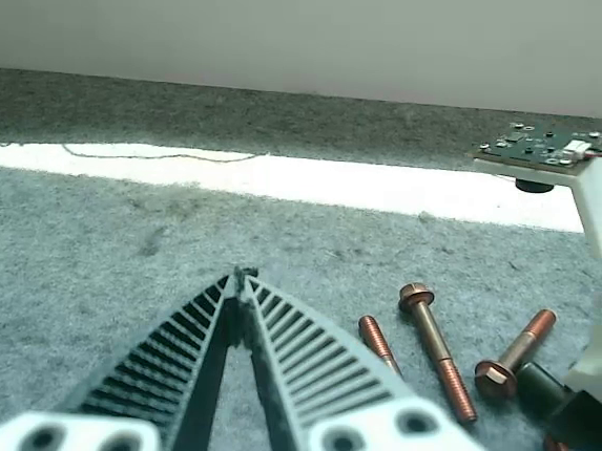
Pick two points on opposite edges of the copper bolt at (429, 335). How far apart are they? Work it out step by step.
Real span ≈ 7.3 cm
Opposite edges: (410, 283), (460, 421)
Span in pixels = √((460 − 410)² + (421 − 283)²) = 147 px
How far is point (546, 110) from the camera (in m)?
0.471
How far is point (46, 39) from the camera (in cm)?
44.9
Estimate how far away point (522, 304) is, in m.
0.285
